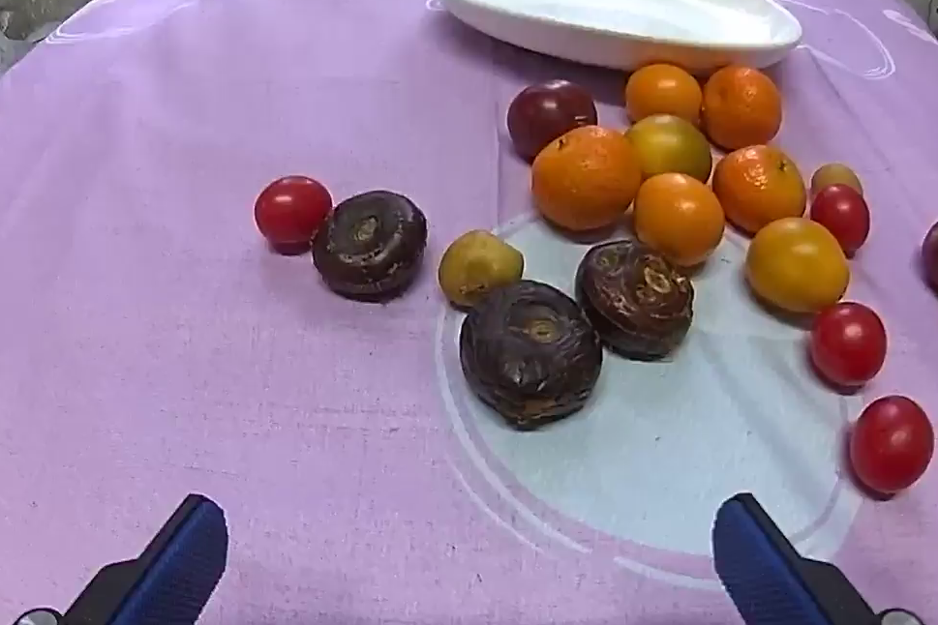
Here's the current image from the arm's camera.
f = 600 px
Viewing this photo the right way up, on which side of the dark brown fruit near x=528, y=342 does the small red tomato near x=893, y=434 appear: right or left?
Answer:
Right
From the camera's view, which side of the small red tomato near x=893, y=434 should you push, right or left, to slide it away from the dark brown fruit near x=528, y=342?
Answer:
Left
